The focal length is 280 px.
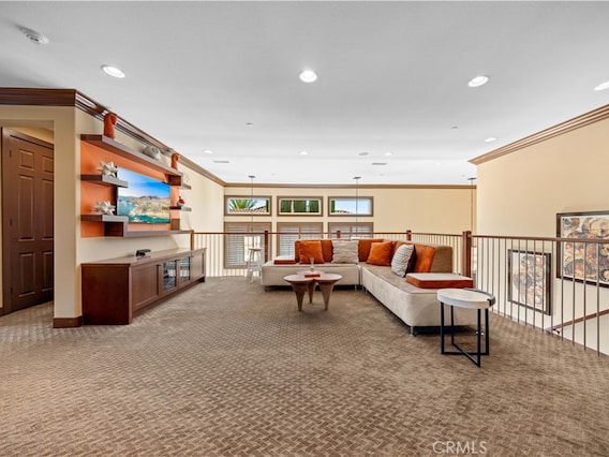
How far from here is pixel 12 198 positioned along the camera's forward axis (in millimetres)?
3925

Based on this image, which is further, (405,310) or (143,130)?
(143,130)

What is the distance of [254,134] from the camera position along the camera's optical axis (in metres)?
4.64

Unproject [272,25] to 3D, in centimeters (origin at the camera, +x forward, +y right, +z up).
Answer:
(213, -23, 152)

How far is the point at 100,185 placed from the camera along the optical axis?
12.5ft

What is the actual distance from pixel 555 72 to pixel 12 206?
657 cm

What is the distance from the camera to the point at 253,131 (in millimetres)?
4493

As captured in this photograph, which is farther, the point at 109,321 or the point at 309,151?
the point at 309,151

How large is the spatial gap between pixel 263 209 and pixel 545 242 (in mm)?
7529

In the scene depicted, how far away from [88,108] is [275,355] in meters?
3.62

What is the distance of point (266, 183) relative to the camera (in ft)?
31.4

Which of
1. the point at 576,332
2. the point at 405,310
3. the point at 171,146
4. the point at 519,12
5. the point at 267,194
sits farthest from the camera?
the point at 267,194

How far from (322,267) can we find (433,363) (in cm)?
307

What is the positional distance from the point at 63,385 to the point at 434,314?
3.29m

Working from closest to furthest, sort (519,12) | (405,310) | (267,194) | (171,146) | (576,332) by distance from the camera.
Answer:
1. (519,12)
2. (405,310)
3. (576,332)
4. (171,146)
5. (267,194)

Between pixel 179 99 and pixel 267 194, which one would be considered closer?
pixel 179 99

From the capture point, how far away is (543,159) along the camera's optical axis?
4577 millimetres

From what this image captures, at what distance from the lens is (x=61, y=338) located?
3050mm

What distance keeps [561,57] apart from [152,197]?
17.9 feet

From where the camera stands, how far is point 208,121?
4.12m

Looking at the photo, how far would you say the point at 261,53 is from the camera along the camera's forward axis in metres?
2.48

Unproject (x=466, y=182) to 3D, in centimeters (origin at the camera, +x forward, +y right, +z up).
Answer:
(932, 544, 152)

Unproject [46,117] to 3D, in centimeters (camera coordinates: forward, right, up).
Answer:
(334, -293, 127)
